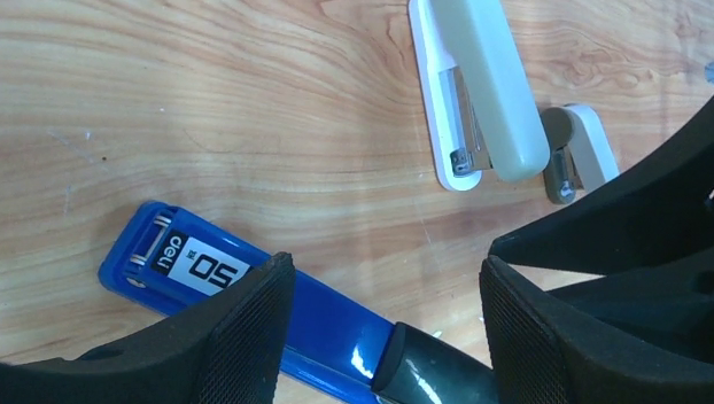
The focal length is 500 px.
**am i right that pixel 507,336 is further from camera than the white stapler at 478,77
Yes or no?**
no

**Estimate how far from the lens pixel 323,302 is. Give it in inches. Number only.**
6.4

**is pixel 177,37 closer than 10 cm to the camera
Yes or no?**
no

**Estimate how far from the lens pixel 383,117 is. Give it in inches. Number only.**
9.5

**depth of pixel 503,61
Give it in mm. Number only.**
226

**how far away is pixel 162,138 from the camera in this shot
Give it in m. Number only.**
0.178

